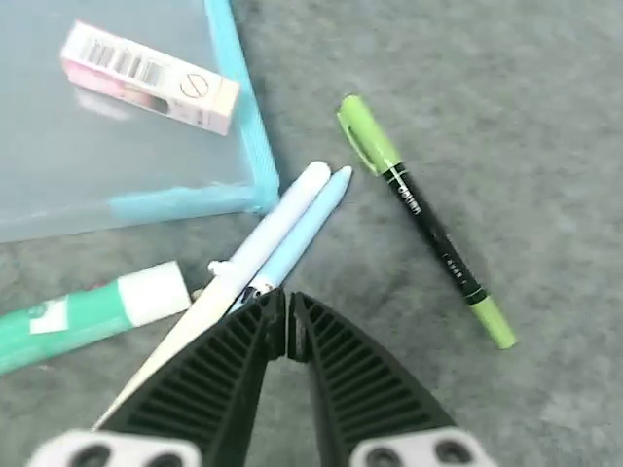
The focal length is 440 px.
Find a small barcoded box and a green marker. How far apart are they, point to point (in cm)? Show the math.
Small barcoded box: pixel (102, 62), depth ≈ 17.3 cm
Green marker: pixel (366, 136), depth ≈ 21.3 cm
Gap across the image ≈ 10.9 cm
Depth gap = 21.3 - 17.3 = 4.0 cm
Distance = sqrt(gap across the image^2 + depth gap^2) = sqrt(10.9^2 + 4.0^2) = 11.6 cm
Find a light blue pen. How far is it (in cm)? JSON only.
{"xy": [275, 269], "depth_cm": 18.4}
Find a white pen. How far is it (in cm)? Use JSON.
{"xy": [217, 297], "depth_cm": 17.3}
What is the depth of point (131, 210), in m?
0.165
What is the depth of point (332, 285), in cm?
19.9
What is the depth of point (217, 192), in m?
0.173
